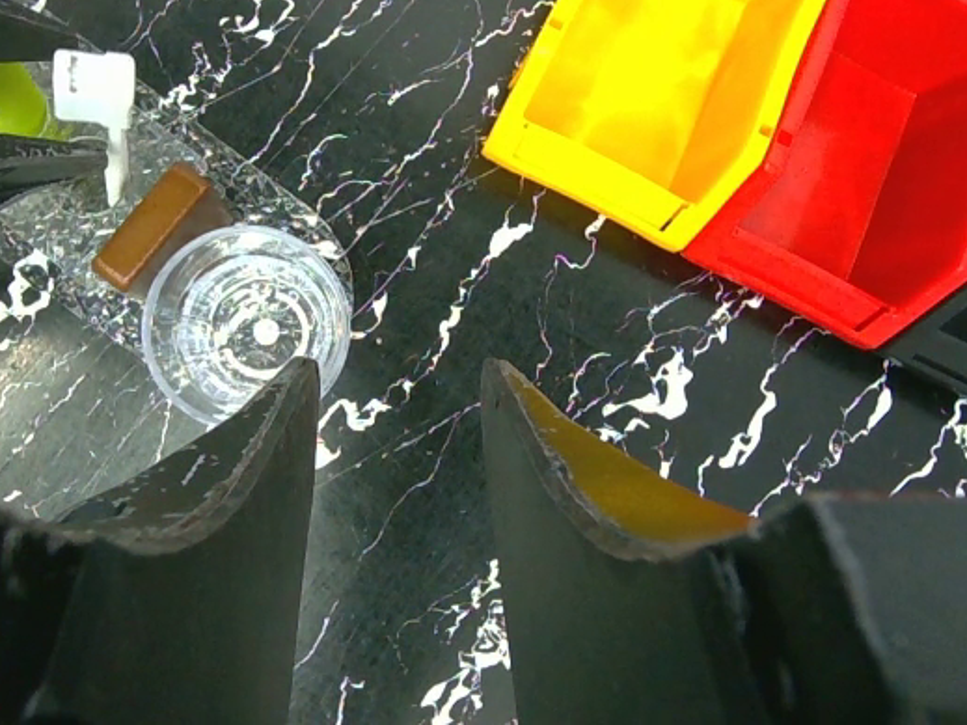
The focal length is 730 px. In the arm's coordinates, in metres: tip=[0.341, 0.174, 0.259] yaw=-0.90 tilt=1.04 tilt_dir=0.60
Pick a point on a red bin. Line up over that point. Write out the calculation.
Red bin: at (861, 220)
Going straight down, the gripper lands at: (359, 396)
Error right in the image ≈ 0.299 m
Error up in the image ≈ 0.101 m
Image right, in the arm's axes = (cos(yaw), sin(yaw)) = (cos(-0.90), sin(-0.90)) = (0.622, -0.783)
Image up, in the arm's axes = (-sin(yaw), cos(yaw)) = (0.783, 0.622)
Move = error right × image right + error up × image up = 0.299 × (0.622, -0.783) + 0.101 × (0.783, 0.622) = (0.265, -0.171) m
Target = tip + move = (0.341, 0.174) + (0.265, -0.171) = (0.606, 0.003) m
Distance to move = √(0.265² + (-0.171)²) = 0.315 m
Lined up already (within 0.02 m)? 0.315 ≥ 0.02, so no
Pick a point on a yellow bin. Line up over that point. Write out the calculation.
Yellow bin: at (651, 86)
Going straight down, the gripper lands at: (359, 396)
Error right in the image ≈ 0.170 m
Error up in the image ≈ 0.179 m
Image right, in the arm's axes = (cos(yaw), sin(yaw)) = (cos(-0.90), sin(-0.90)) = (0.622, -0.783)
Image up, in the arm's axes = (-sin(yaw), cos(yaw)) = (0.783, 0.622)
Move = error right × image right + error up × image up = 0.170 × (0.622, -0.783) + 0.179 × (0.783, 0.622) = (0.246, -0.022) m
Target = tip + move = (0.341, 0.174) + (0.246, -0.022) = (0.587, 0.152) m
Distance to move = √(0.246² + (-0.022)²) = 0.247 m
Lined up already (within 0.02 m)? 0.247 ≥ 0.02, so no
